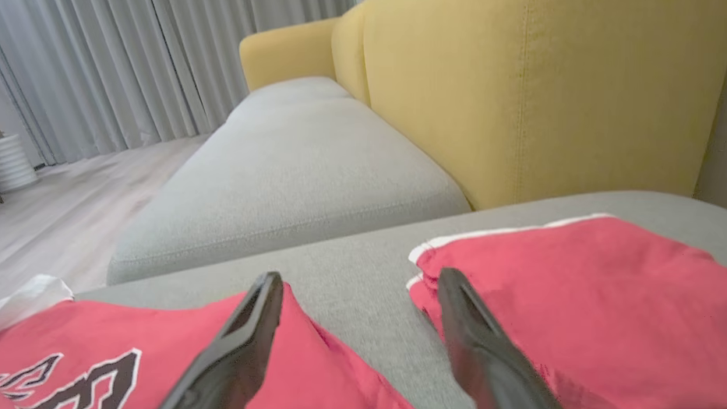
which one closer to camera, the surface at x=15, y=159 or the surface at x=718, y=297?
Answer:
the surface at x=718, y=297
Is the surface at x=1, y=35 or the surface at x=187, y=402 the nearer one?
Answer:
the surface at x=187, y=402
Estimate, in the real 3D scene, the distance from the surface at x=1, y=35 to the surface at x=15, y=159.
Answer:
~111.2 cm
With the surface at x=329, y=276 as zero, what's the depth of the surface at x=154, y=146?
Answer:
~294.4 cm
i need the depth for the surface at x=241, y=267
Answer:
~36.3 cm
